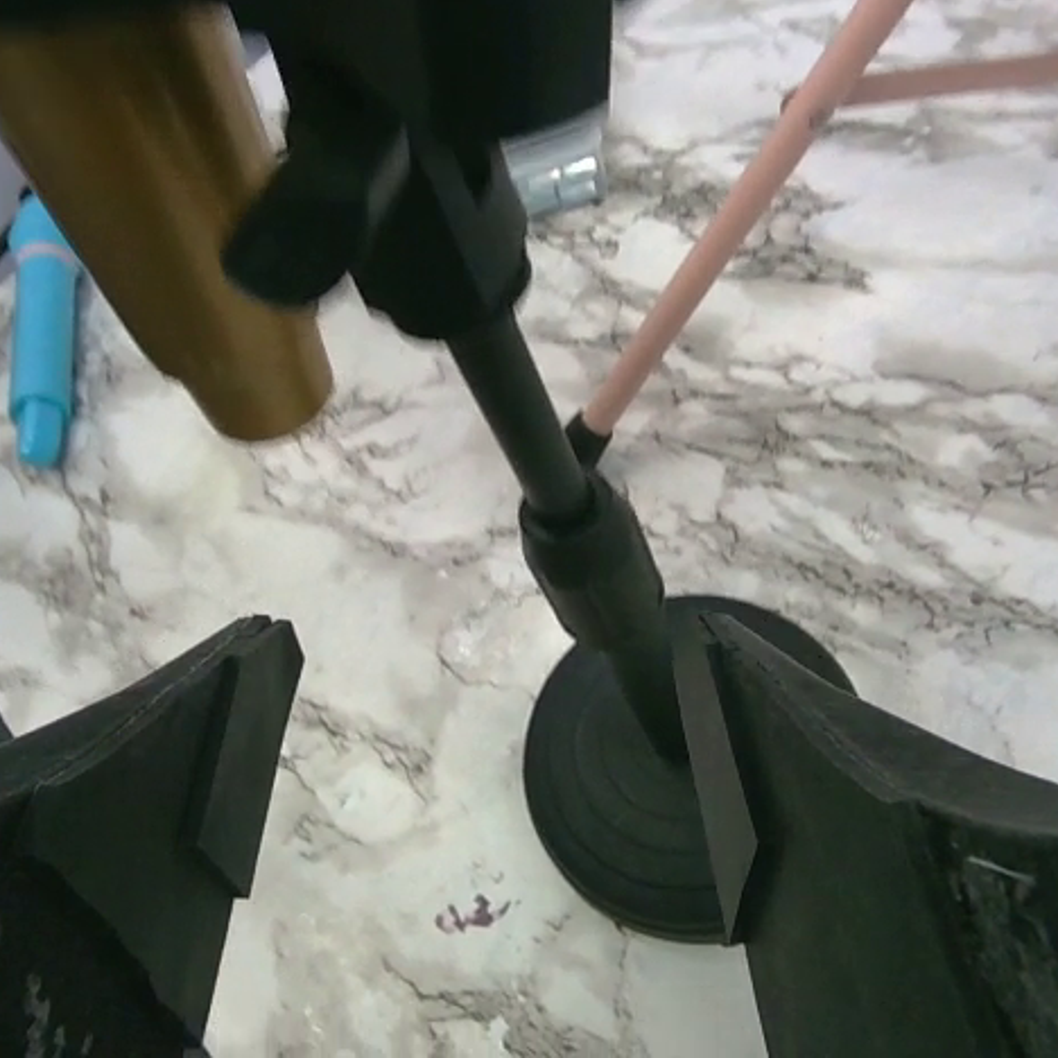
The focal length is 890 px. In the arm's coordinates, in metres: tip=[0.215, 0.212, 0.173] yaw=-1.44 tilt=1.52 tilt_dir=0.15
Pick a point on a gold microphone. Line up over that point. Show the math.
Gold microphone: at (129, 120)
Going straight down, the gripper lands at: (480, 638)
Offset right in the picture ≈ -0.013 m
Offset up in the picture ≈ 0.027 m
Picture right, in the arm's axes = (cos(yaw), sin(yaw)) = (cos(-1.44), sin(-1.44)) = (0.130, -0.991)
Picture up, in the arm's axes = (-sin(yaw), cos(yaw)) = (0.991, 0.130)
Move = offset right * picture right + offset up * picture up = -0.013 * (0.130, -0.991) + 0.027 * (0.991, 0.130) = (0.025, 0.016) m
Goal = tip + move = (0.215, 0.212) + (0.025, 0.016) = (0.240, 0.228) m
Distance to move = sqrt(0.025^2 + 0.016^2) = 0.030 m
Already lined up (within 0.02 m)? 0.030 >= 0.02, so no
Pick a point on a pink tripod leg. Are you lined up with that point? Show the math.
Pink tripod leg: at (853, 50)
Going straight down, the gripper lands at: (480, 638)
Offset right in the picture ≈ 0.103 m
Offset up in the picture ≈ 0.189 m
Picture right, in the arm's axes = (cos(yaw), sin(yaw)) = (cos(-1.44), sin(-1.44)) = (0.130, -0.991)
Picture up, in the arm's axes = (-sin(yaw), cos(yaw)) = (0.991, 0.130)
Move = offset right * picture right + offset up * picture up = 0.103 * (0.130, -0.991) + 0.189 * (0.991, 0.130) = (0.201, -0.078) m
Goal = tip + move = (0.215, 0.212) + (0.201, -0.078) = (0.416, 0.134) m
Distance to move = sqrt(0.201^2 + (-0.078)^2) = 0.216 m
Lined up (within 0.02 m)? 0.216 >= 0.02, so no
